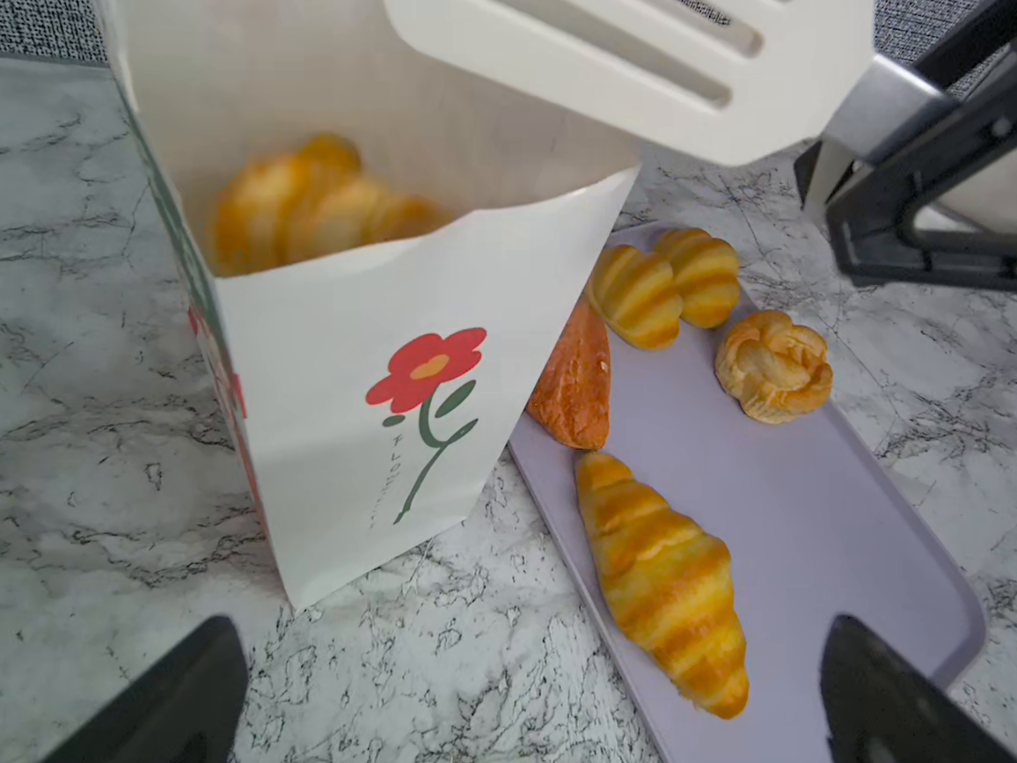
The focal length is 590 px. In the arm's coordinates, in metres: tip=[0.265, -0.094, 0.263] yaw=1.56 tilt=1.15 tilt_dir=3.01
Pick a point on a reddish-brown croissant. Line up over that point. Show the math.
Reddish-brown croissant: pixel (574, 384)
Going straight down, the gripper lands at: (383, 759)
Gap right in the image ≈ 0.097 m
Gap up in the image ≈ 0.192 m
Image right, in the arm's axes = (cos(yaw), sin(yaw)) = (cos(1.56), sin(1.56)) = (0.011, 1.000)
Image up, in the arm's axes = (-sin(yaw), cos(yaw)) = (-1.000, 0.011)
Move = gap right * image right + gap up * image up = 0.097 * (0.011, 1.000) + 0.192 * (-1.000, 0.011) = (-0.191, 0.099) m
Target = tip + move = (0.265, -0.094) + (-0.191, 0.099) = (0.074, 0.005) m
Distance to move = sqrt((-0.191)^2 + 0.099^2) = 0.215 m
Lined up before the move (within 0.02 m)? 0.215 >= 0.02, so no
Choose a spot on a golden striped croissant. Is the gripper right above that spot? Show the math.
Golden striped croissant: pixel (662, 586)
Going straight down, the gripper lands at: (383, 759)
Gap right in the image ≈ 0.139 m
Gap up in the image ≈ 0.073 m
Image right, in the arm's axes = (cos(yaw), sin(yaw)) = (cos(1.56), sin(1.56)) = (0.011, 1.000)
Image up, in the arm's axes = (-sin(yaw), cos(yaw)) = (-1.000, 0.011)
Move = gap right * image right + gap up * image up = 0.139 * (0.011, 1.000) + 0.073 * (-1.000, 0.011) = (-0.071, 0.140) m
Target = tip + move = (0.265, -0.094) + (-0.071, 0.140) = (0.194, 0.046) m
Distance to move = sqrt((-0.071)^2 + 0.140^2) = 0.157 m
Lined up (within 0.02 m)? 0.157 >= 0.02, so no
